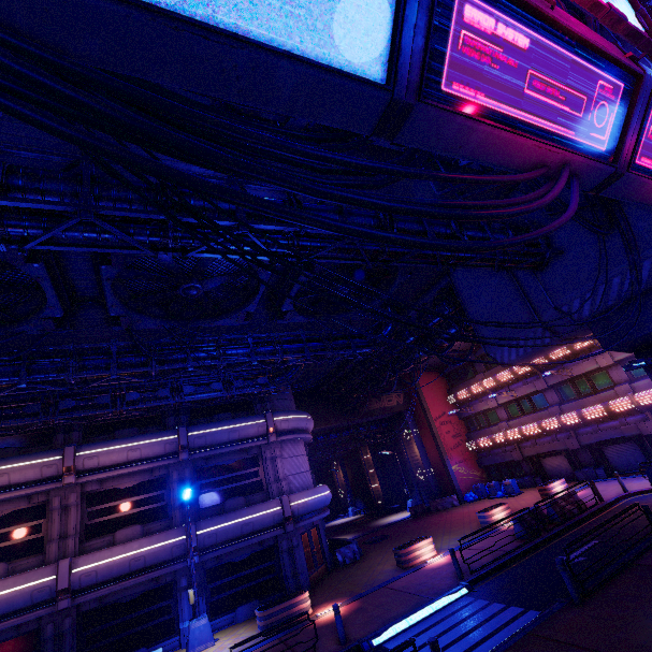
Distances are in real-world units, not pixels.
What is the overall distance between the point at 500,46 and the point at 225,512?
20.7 meters

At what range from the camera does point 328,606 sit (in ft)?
49.8

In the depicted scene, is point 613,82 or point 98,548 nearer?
point 613,82

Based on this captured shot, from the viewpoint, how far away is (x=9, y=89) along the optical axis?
2312mm

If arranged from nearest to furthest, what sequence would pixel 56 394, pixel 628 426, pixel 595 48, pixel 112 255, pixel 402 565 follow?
pixel 595 48, pixel 112 255, pixel 56 394, pixel 402 565, pixel 628 426

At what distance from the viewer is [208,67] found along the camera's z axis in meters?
3.06

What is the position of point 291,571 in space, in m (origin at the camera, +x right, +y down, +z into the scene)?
(-1.82, 12.91, 18.13)

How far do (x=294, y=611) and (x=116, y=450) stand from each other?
10.9m

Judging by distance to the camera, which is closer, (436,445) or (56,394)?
(56,394)

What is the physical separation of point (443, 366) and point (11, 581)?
114ft

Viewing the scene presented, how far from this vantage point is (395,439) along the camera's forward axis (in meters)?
38.6

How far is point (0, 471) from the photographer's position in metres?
14.7

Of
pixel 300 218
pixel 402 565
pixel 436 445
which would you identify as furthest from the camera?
pixel 436 445

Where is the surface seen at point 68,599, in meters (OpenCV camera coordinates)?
(-10.40, 11.03, 13.79)

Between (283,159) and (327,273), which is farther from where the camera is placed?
(327,273)

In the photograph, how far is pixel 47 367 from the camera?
11323 millimetres

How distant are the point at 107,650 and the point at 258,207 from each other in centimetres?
2065

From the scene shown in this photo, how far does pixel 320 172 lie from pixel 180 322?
10.5 meters

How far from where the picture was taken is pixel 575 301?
1159 cm

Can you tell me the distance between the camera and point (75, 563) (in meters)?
14.4

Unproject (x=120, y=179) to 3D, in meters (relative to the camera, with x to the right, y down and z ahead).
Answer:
(-2.16, -1.54, 3.57)

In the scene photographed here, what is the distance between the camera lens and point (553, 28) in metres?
4.65

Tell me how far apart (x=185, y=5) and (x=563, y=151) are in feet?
18.0
